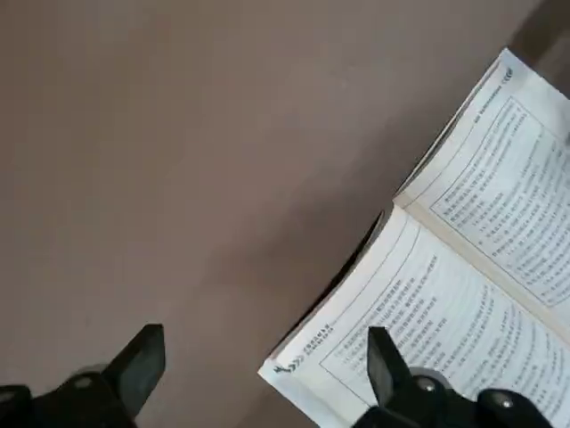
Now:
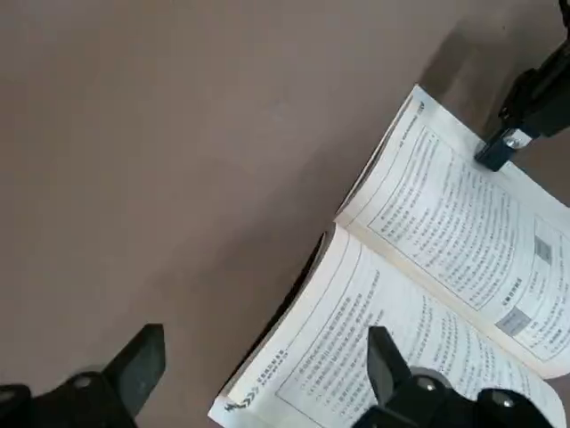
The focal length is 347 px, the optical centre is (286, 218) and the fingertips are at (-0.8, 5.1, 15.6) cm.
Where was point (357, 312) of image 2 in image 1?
[407, 297]
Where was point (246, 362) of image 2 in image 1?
[294, 331]
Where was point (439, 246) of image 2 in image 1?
[510, 234]
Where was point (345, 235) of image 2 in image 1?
[402, 217]
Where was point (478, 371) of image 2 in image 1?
[541, 371]
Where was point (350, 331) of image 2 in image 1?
[398, 314]
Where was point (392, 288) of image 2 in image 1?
[449, 275]
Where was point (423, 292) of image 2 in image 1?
[486, 282]
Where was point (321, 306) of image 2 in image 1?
[370, 287]
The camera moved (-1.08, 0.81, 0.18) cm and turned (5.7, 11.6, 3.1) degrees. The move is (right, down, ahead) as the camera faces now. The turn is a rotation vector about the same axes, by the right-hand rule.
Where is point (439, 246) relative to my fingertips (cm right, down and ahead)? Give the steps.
Same point in image 1: (510, 234)
Lens distortion: small, but the shift is too small to rely on once the turn is undone
Depth ~ 27.6 cm
Right of the camera = (x - centre x) * depth / focal length = (439 - 286) * 27.6 / 347 = 12.2 cm
Down from the camera = (y - centre y) * depth / focal length = (246 - 218) * 27.6 / 347 = 2.2 cm
From the fingertips = (right, down, depth) - fingertips = (12.2, 2.2, 27.6) - (-0.8, 5.1, 15.6) = (13.0, -2.9, 12.0) cm
Is that point where the fingertips would close? no
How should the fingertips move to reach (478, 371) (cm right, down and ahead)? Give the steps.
Same point in image 1: (541, 371)
Lens distortion: small
With the camera's turn undone = (541, 371) rotated by (-5.7, -11.6, -3.1) degrees = (462, 381)
Disparity in x = 462 - 478 = -16 px
Pixels from centre = 462 - 286 = 176 px
Depth = (focal length * move right - pixels from centre * move ahead) / disparity = (347 * (-1.08) - 176 * 0.18) / (-16) = (-374.76 - 31.68) / (-16) = -406.44 / (-16) = 25.4 cm
Right of the camera ~ 14.2 cm
Down from the camera ~ 11.3 cm
From the fingertips = (right, down, depth) - fingertips = (14.2, 11.3, 25.4) - (-0.8, 5.1, 15.6) = (15.0, 6.2, 9.8) cm
Is that point where the fingertips would close? no
